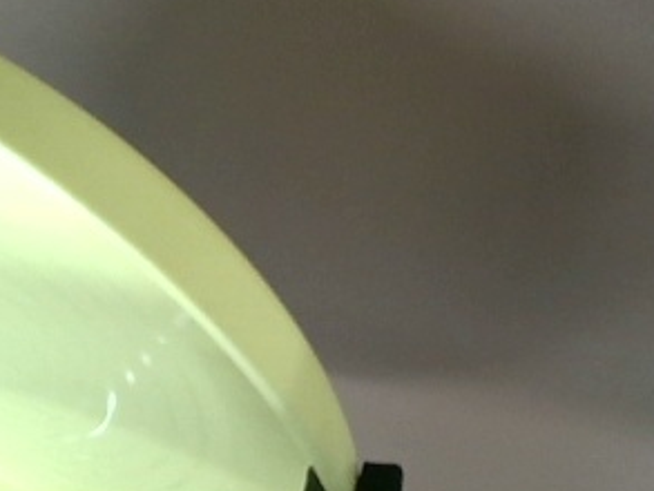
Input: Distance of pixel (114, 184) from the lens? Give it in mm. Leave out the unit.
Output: 120
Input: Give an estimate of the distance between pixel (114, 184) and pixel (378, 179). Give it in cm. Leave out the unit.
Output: 19.2
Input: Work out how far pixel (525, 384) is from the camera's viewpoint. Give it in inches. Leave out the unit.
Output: 13.1
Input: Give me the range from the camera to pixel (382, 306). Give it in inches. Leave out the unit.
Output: 13.1
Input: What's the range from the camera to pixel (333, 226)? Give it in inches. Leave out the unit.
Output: 12.6
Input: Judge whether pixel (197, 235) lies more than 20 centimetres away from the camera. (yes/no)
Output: No.
